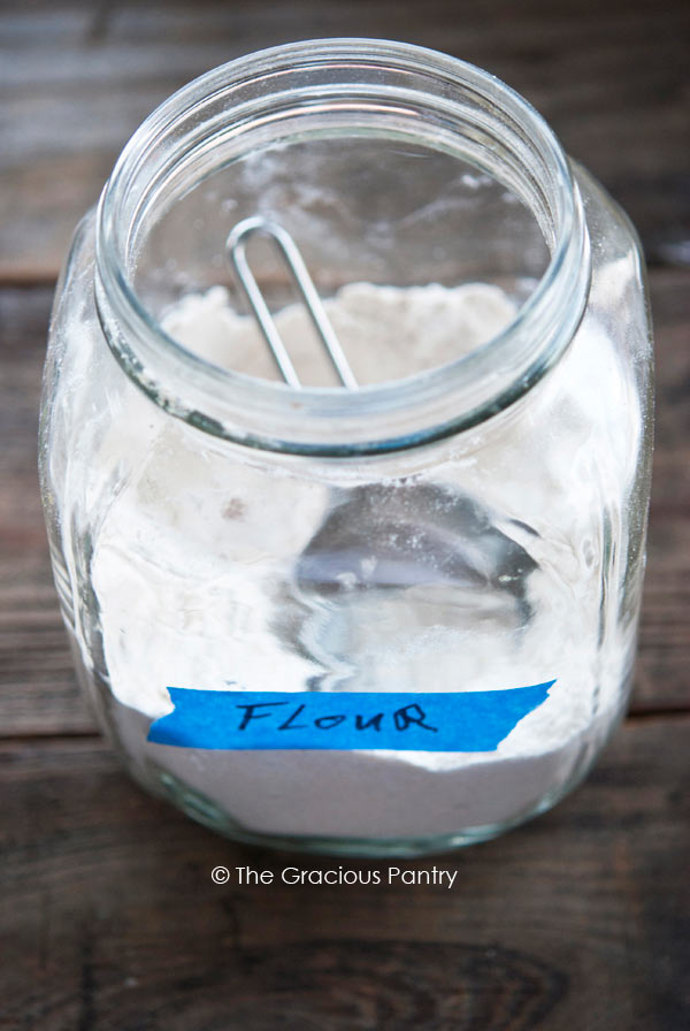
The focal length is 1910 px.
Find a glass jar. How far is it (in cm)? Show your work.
Location: (368, 505)
Edge pixels: (345, 45), (357, 850)
Size in the image = sqrt((357 - 345)**2 + (850 - 45)**2) = 805 px
Actual size ~ 20.8 cm
Distance from the camera = focal length * actual size / size in the image = 1910 * 20.8 / 805 = 49.4 cm
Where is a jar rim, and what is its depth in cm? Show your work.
Location: (368, 404)
Edge pixels: (96, 290), (589, 273)
Size in the image = sqrt((589 - 96)**2 + (290 - 273)**2) = 493 px
Actual size ~ 11.6 cm
Distance from the camera = focal length * actual size / size in the image = 1910 * 11.6 / 493 = 44.9 cm
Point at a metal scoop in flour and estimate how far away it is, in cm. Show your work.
Location: (304, 289)
Edge pixels: (242, 222), (347, 388)
Size in the image = sqrt((347 - 242)**2 + (388 - 222)**2) = 196 px
Actual size ~ 6.0 cm
Distance from the camera = focal length * actual size / size in the image = 1910 * 6.0 / 196 = 58.5 cm
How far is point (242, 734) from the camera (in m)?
0.50
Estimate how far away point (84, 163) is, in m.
0.70
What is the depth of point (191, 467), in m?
0.48
